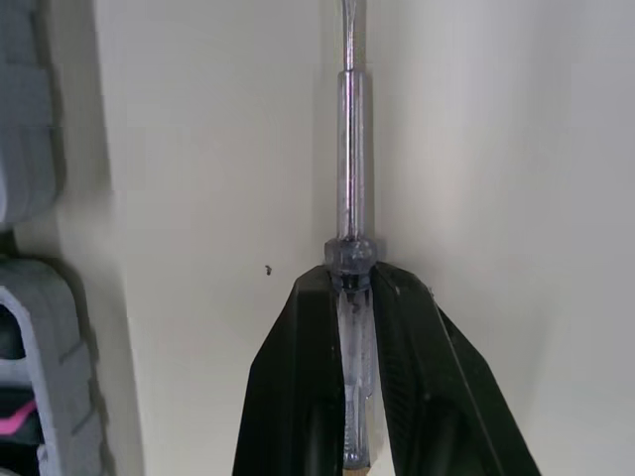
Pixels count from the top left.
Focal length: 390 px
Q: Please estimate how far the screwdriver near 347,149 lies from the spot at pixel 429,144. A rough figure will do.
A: 19 mm
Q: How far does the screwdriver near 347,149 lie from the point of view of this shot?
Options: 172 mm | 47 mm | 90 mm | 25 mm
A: 90 mm
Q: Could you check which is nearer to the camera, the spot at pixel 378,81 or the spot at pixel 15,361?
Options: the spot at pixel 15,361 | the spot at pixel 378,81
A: the spot at pixel 378,81
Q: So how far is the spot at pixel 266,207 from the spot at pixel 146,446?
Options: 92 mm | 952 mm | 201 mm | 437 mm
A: 92 mm
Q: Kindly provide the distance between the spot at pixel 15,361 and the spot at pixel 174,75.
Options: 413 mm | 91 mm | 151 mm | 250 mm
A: 91 mm
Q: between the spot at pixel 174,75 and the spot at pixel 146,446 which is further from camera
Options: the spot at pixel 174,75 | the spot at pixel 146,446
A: the spot at pixel 146,446
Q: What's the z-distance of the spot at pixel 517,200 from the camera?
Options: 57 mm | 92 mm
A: 92 mm
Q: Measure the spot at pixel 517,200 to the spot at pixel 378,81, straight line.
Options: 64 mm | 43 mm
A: 43 mm
